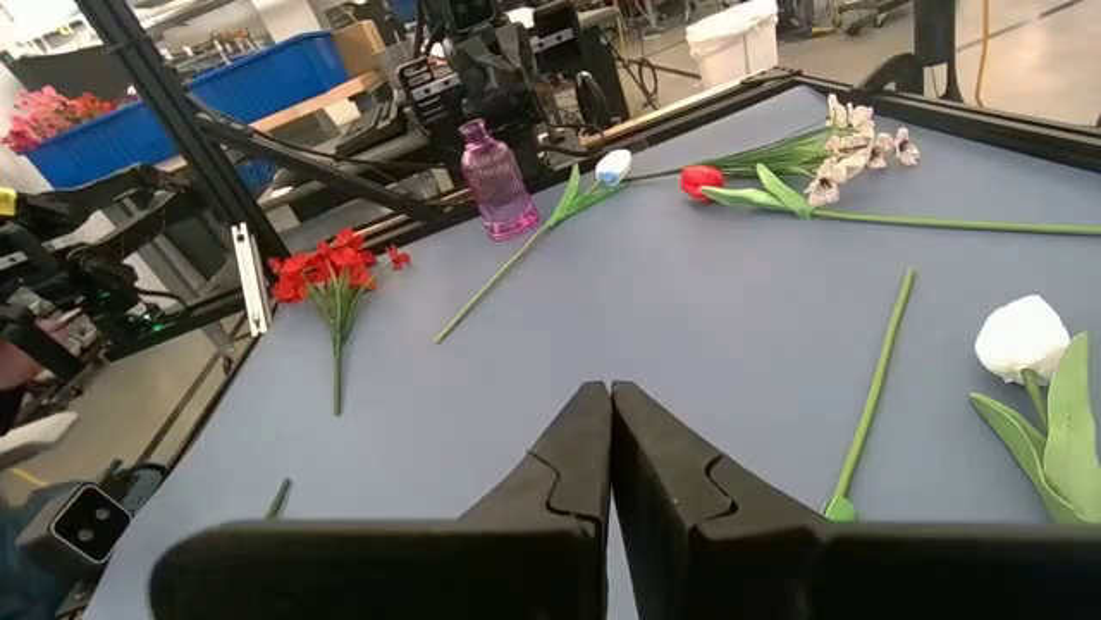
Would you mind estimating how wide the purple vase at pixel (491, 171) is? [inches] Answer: 2.4 in
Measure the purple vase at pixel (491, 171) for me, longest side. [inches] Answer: 5.2 in
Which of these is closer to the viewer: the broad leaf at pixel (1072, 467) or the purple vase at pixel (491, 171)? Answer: The broad leaf
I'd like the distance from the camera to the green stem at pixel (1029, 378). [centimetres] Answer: 24.2 cm
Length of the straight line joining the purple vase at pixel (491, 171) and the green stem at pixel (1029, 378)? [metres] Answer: 0.498 m
